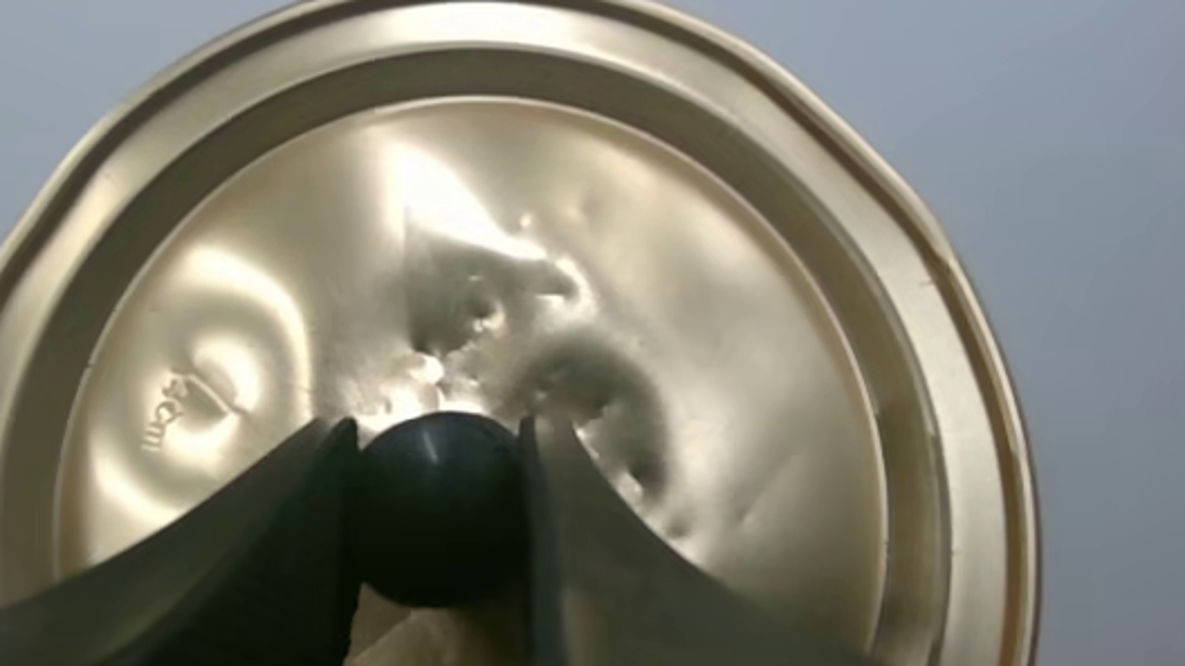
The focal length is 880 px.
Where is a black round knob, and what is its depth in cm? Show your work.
Pixel: (436, 507)
Edges: (430, 416), (441, 604)
Span in the image = sqrt((441 - 430)^2 + (604 - 416)^2) = 188 px
Actual span ≈ 2.4 cm
Distance = focal length * actual span / span in the image = 880 * 2.4 / 188 = 11.2 cm
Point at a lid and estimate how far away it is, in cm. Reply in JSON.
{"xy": [497, 196], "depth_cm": 14.8}
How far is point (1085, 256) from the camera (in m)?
0.28
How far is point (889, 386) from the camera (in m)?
0.14
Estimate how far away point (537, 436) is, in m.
0.12
